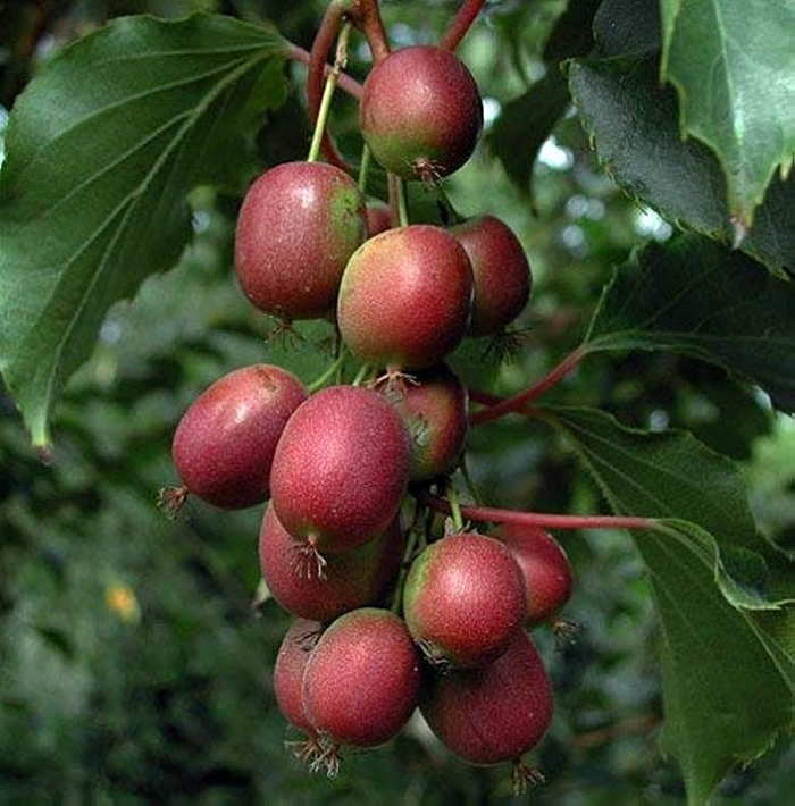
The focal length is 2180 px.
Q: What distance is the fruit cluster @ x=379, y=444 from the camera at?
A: I'd estimate 0.337m.
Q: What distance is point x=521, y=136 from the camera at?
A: I'd estimate 0.488m.
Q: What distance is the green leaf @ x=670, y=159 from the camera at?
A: I'd estimate 0.347m.
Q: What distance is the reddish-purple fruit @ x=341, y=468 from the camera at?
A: I'd estimate 0.332m.
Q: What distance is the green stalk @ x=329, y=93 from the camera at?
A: I'd estimate 0.374m.
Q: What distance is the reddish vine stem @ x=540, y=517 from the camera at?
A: I'd estimate 0.371m.
